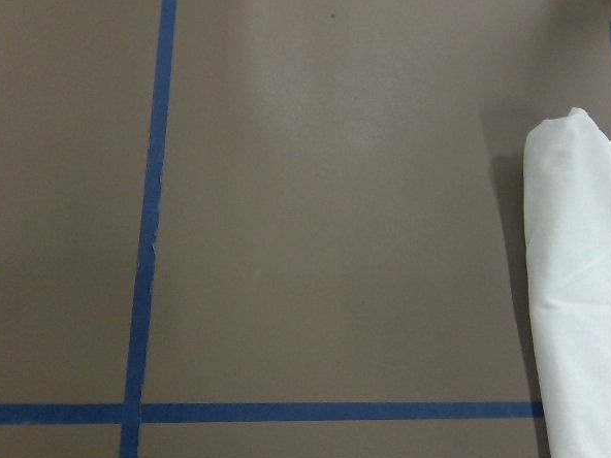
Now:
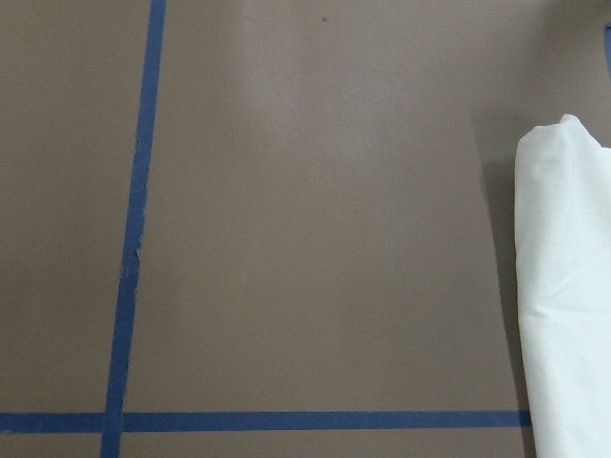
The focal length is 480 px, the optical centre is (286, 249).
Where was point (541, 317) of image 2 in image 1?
[552, 309]
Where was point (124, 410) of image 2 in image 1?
[142, 401]
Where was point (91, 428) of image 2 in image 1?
[110, 419]
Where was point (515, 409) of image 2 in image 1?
[527, 400]
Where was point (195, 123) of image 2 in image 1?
[208, 118]
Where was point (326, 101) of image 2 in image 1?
[336, 96]
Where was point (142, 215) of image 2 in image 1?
[157, 209]
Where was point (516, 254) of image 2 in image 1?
[526, 246]
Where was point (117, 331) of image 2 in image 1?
[134, 324]
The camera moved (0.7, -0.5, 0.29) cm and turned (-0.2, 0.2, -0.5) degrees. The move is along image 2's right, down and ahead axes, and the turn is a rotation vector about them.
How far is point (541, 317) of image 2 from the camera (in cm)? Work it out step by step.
Same point in image 1: (552, 309)
Lens distortion: small
Corrected for the turn = (552, 309) rotated by (0.2, -0.2, 0.5) degrees = (549, 309)
Shift in x = 549 - 541 = 8 px, too small to triangulate
Depth by eye: about 32.5 cm
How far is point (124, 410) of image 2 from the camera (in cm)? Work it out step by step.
Same point in image 1: (142, 401)
Lens distortion: small
Corrected for the turn = (142, 401) rotated by (0.2, -0.2, 0.5) degrees = (139, 398)
Shift in x = 139 - 124 = 15 px
Pixels from centre = 139 - 286 = -147 px
Depth = (focal length * move right - pixels from centre * move ahead) / shift = (480 * 0.7 - (-147) * 0.29) / 15 = (336 - (-42.63)) / 15 = 378.63 / 15 = 25.2 cm
